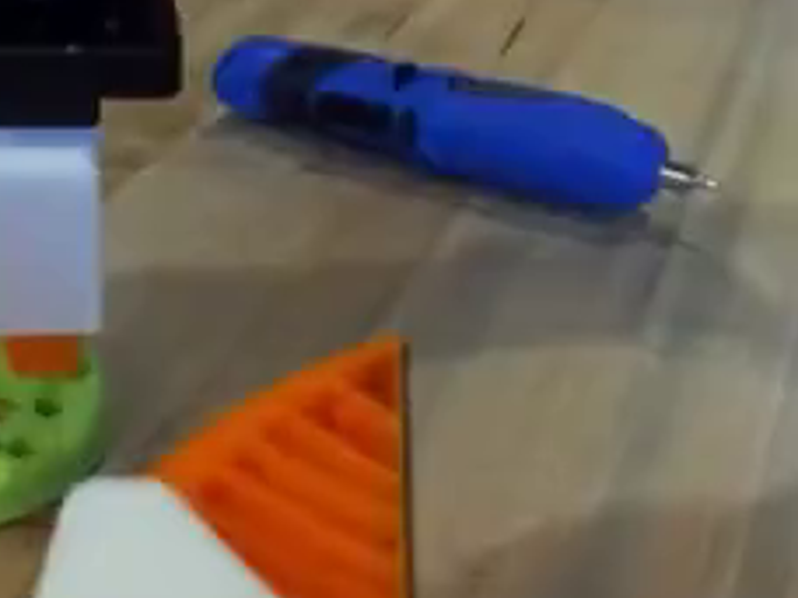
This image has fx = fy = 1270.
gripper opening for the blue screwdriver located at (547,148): 0.04 metres
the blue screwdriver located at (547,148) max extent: 0.23 metres
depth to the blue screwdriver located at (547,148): 0.52 metres
